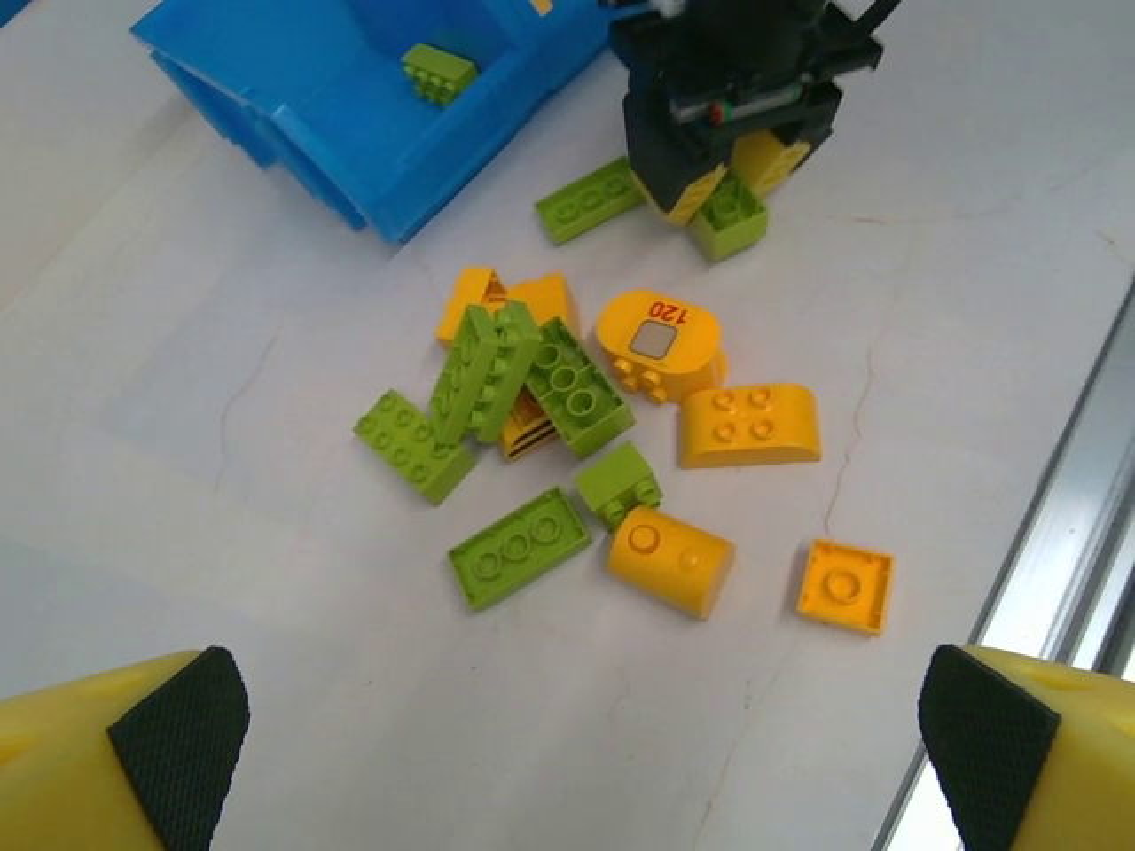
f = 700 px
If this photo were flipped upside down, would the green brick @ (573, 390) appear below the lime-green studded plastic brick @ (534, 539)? Yes
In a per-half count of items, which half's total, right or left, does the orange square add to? Right
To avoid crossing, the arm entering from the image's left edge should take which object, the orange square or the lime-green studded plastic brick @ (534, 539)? The lime-green studded plastic brick
